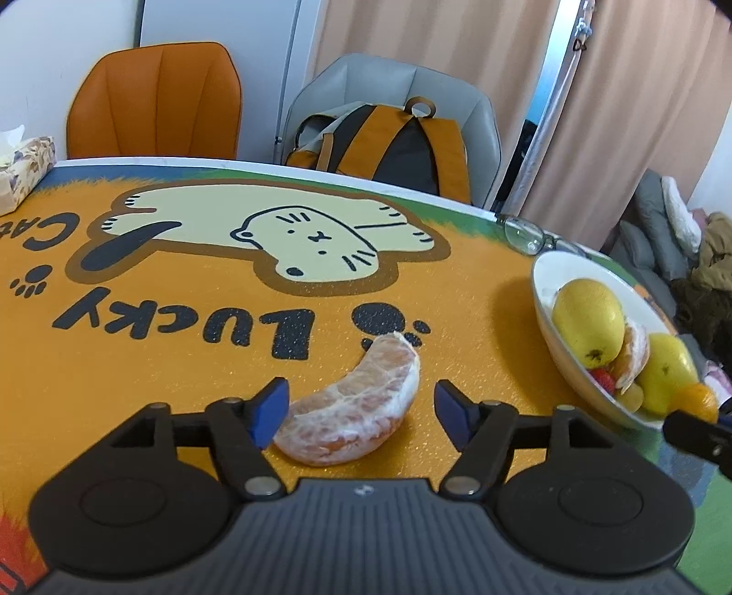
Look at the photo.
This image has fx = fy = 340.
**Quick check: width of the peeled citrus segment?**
~3.5 cm.

